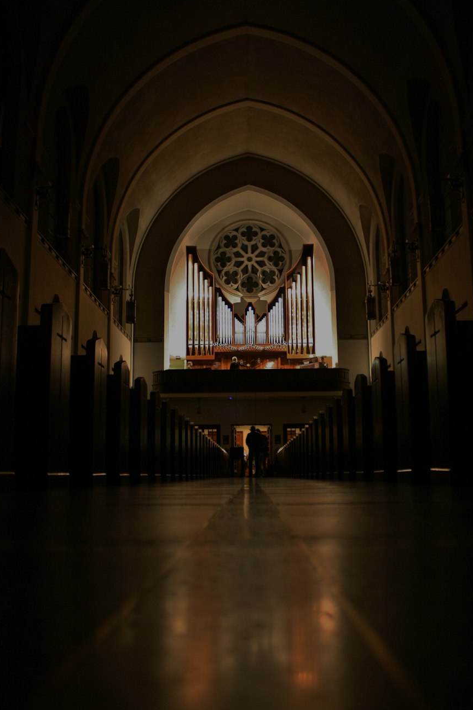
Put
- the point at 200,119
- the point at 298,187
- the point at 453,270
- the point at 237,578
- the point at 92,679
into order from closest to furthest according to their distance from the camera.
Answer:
the point at 92,679
the point at 237,578
the point at 453,270
the point at 200,119
the point at 298,187

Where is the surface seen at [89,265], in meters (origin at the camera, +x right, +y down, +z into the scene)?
(-3.49, -2.12, 15.73)

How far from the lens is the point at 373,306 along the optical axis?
17907 mm

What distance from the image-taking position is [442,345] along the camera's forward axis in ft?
16.1

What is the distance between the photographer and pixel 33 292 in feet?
37.0

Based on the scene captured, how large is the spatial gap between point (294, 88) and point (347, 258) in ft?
18.1

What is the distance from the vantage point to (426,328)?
5.56 metres

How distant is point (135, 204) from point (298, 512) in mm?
18386

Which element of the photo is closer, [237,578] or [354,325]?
[237,578]

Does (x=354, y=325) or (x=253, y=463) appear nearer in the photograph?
(x=354, y=325)

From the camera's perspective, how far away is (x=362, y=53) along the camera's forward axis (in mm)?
13816

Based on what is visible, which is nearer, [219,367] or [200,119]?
[200,119]

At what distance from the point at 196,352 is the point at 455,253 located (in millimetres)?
11081

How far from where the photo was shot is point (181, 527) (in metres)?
1.13

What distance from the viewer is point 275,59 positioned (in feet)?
52.5

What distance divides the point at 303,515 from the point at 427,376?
15.8 ft

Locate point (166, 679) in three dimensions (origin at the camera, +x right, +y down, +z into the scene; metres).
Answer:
(-0.03, 0.12, 0.25)

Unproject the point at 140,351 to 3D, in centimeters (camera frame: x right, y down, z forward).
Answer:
(-292, -12, 2020)

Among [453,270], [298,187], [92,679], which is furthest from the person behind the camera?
[298,187]

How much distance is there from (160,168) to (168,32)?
17.1 feet

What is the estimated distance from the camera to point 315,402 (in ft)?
71.6

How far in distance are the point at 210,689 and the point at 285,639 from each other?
0.07 m

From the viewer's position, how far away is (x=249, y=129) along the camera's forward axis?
19.6 m
